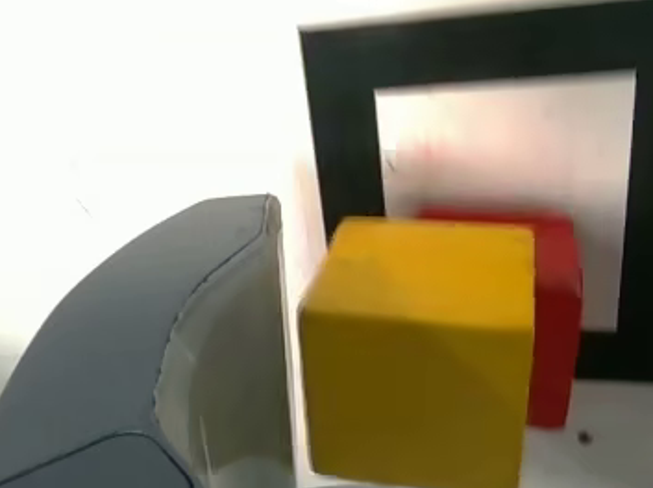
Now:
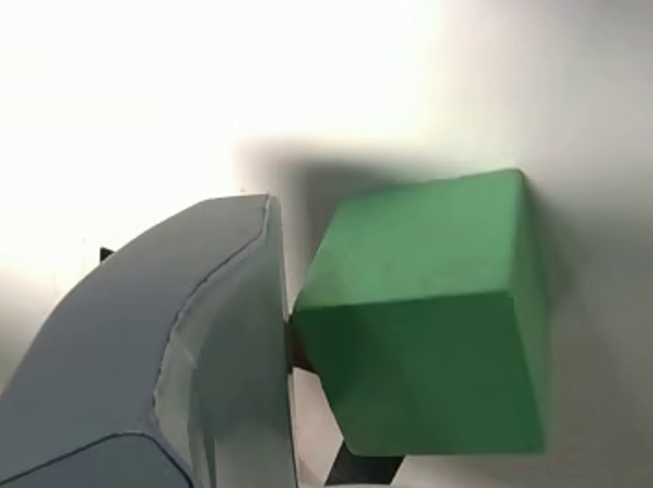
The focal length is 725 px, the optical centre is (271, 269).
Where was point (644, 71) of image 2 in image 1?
out of view
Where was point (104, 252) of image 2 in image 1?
[303, 32]
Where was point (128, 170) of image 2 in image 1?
out of view
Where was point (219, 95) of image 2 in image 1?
out of view
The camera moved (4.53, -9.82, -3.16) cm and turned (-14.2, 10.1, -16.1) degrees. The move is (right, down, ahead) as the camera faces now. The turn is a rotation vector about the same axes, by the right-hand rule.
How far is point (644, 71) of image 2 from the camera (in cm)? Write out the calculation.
In image 1: out of view, so can't triangulate
Estimated depth ~ 12.6 cm
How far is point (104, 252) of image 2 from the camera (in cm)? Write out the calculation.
In image 1: (303, 32)
Lens distortion: small
Without the rotation = (303, 32) rotated by (14.2, -10.1, 16.1) degrees = (272, -184)
Parallax in y = -184 - 252 = -436 px
Pixels from centre = -184 - 269 = -453 px
Depth = (focal length * move down - pixels from centre * move ahead) / parallax = (725 * (-9.82) - (-453) * (-3.16)) / (-436) = (-7119.5 - 1431.48) / (-436) = -8550.98 / (-436) = 19.6 cm
